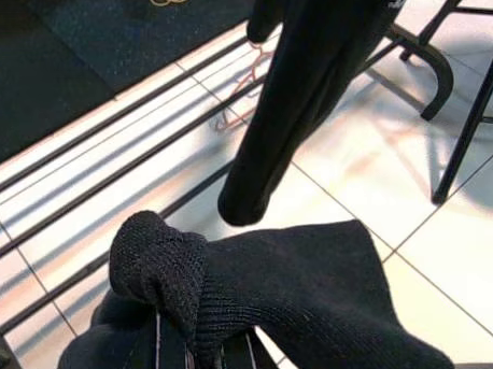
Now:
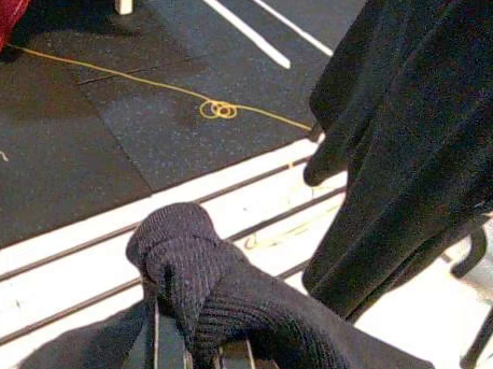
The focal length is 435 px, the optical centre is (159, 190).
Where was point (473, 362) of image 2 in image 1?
[444, 193]
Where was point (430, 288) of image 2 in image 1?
[403, 135]
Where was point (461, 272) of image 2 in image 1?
[430, 114]
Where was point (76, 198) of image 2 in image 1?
[38, 114]
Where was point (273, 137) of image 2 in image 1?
[230, 12]
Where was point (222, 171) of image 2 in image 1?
[182, 59]
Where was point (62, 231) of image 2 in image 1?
[31, 150]
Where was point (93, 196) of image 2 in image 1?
[54, 109]
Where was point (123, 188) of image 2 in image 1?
[84, 95]
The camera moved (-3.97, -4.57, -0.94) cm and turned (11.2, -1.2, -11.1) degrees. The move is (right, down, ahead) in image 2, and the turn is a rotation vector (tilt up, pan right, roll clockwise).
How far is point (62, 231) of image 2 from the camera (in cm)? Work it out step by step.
In image 1: (31, 150)
Lens distortion: small
Corrected for the turn = (31, 150) rotated by (-11.2, 1.2, 11.1) degrees = (43, 212)
Disparity in x = 43 − 62 = -19 px
Pixels from centre = 43 − 159 = -116 px
Depth = (focal length × move right − pixels from centre × move ahead) ÷ disparity = (435 × (-3.97) − (-116) × (-0.94)) ÷ (-19) = (-1726.95 − 109.04) ÷ (-19) = -1835.99 ÷ (-19) = 96.6 cm
